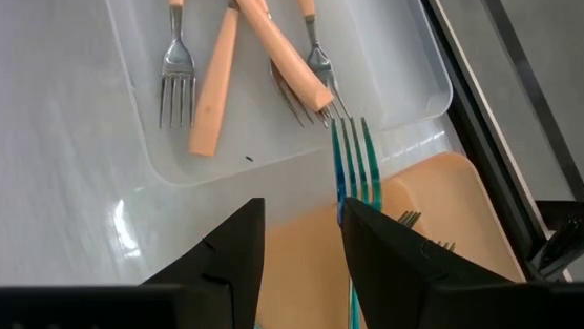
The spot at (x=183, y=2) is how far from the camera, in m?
0.251 m
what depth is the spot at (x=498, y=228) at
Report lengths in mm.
219 mm
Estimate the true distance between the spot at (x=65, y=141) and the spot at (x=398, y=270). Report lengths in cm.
23.6 cm
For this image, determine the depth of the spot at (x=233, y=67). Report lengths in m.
0.254 m
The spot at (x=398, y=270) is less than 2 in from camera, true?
no
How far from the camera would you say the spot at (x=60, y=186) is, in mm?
221 mm
